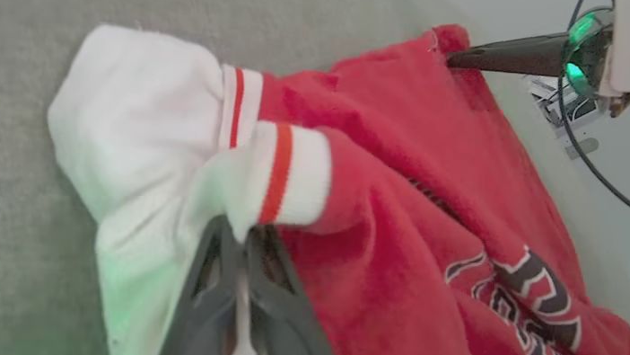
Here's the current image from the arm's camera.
- closest to cam between the surface at 225,30 and the surface at 545,55?
- The surface at 225,30
- does the surface at 56,173 sit closer to the lens than the surface at 77,20 does
(yes/no)
- Yes
- The surface at 77,93 is how far from the surface at 240,4?
- 10.3 centimeters
- I'm trying to figure out if the surface at 240,4 or the surface at 77,93 is closer to the camera. Which?
- The surface at 77,93
- what is distance between the surface at 202,128 and the surface at 77,20
- 5.7 centimeters
- depth from camera for the surface at 202,128
- 13.2 centimeters
